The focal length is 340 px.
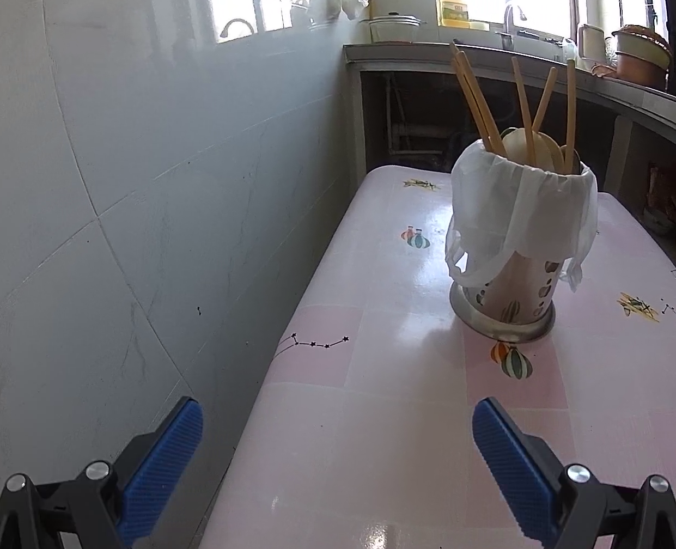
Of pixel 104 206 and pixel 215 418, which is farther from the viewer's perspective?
pixel 215 418

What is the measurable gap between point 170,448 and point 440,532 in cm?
18.0

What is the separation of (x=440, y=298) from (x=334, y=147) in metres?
0.872

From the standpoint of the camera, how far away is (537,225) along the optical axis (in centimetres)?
20.5

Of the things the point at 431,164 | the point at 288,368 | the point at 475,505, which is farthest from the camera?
the point at 431,164

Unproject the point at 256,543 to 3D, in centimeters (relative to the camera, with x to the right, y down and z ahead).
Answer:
(-5.2, 16.9, 15.7)

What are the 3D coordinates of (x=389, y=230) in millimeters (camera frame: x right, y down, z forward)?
(71, -61, 459)

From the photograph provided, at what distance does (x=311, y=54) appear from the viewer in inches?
31.52

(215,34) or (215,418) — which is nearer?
(215,34)

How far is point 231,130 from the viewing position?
1.804 ft

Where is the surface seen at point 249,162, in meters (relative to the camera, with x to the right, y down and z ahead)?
(-0.173, -0.226, 0.623)

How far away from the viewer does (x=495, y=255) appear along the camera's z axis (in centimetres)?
22.5

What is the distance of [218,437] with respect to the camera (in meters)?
0.594

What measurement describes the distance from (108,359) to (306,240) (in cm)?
67.5

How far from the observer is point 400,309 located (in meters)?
0.331

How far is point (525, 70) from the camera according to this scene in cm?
88.0

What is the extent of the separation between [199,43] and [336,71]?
69.7 centimetres

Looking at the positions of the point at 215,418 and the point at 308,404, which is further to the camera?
the point at 215,418

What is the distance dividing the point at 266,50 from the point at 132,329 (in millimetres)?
609

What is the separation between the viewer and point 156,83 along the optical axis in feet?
1.179

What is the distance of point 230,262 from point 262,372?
1.020ft

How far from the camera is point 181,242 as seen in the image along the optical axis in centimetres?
47.3

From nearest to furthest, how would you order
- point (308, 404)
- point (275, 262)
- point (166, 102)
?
point (308, 404) → point (166, 102) → point (275, 262)
